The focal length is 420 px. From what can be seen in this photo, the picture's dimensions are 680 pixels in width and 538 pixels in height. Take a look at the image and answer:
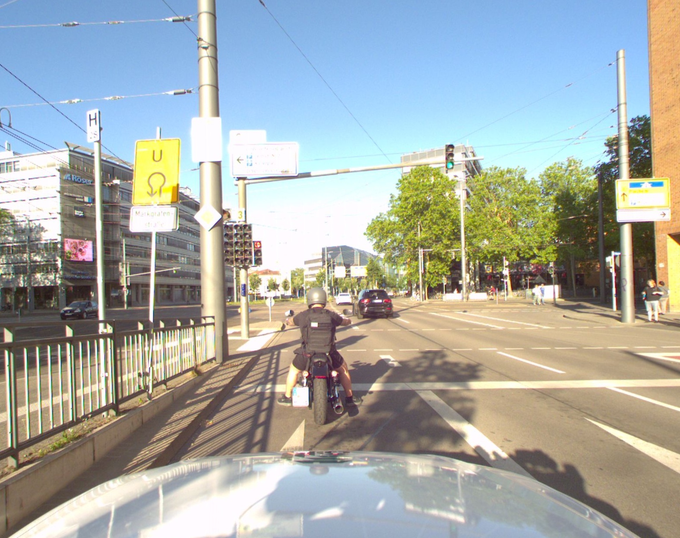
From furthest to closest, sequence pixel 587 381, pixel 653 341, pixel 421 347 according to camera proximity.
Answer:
pixel 653 341 → pixel 421 347 → pixel 587 381

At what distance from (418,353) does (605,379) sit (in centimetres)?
400

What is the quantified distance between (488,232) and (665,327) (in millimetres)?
46056

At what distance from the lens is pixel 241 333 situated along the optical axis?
605 inches

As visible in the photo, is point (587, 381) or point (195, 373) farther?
point (587, 381)

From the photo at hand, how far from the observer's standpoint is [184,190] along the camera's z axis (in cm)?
537

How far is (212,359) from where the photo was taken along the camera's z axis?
819 cm

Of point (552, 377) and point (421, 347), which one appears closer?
point (552, 377)

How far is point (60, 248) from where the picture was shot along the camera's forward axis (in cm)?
6097

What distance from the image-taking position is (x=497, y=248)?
61.1m

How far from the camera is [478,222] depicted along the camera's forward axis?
63.4m

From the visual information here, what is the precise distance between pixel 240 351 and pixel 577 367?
750 centimetres

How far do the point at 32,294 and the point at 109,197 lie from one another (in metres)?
74.6

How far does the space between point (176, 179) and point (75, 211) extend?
70236 mm

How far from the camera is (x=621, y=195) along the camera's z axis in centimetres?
1907

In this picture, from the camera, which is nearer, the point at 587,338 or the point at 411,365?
the point at 411,365

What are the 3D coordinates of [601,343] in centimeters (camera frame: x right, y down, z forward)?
(725, 210, 1229)

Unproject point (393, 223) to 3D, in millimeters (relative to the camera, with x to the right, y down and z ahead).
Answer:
(7527, -6476, 63298)

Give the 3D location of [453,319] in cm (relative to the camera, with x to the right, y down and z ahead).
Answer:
(593, 267, 2280)

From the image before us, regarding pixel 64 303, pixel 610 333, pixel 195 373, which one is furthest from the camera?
pixel 64 303

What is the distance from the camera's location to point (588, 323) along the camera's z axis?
19.0m

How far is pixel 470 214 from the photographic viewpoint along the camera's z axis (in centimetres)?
6641

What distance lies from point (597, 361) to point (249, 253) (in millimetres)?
9937
